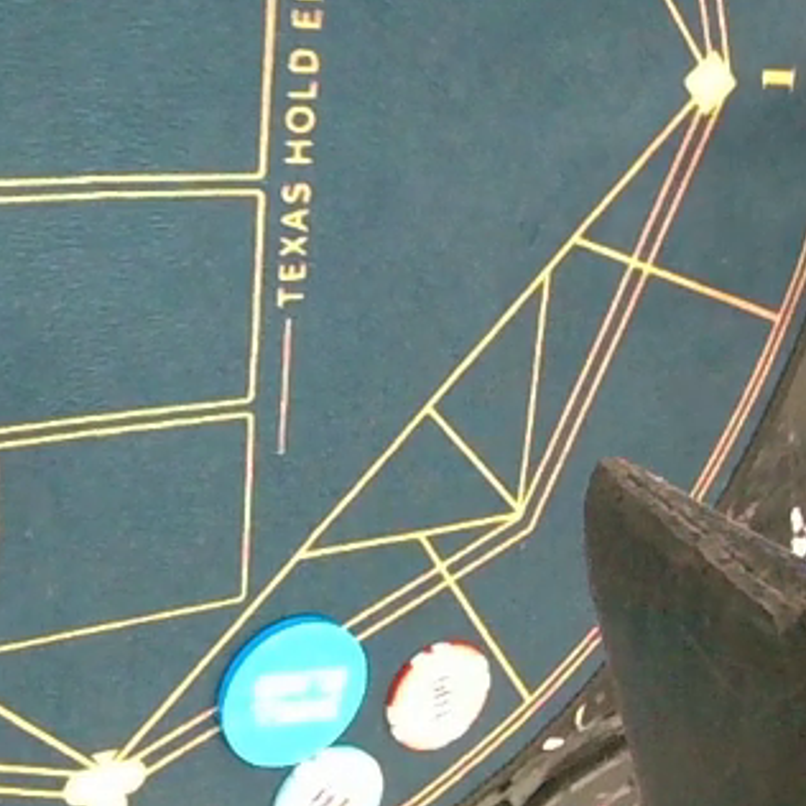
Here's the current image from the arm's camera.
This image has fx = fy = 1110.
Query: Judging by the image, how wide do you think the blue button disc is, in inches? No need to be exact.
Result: 2 in
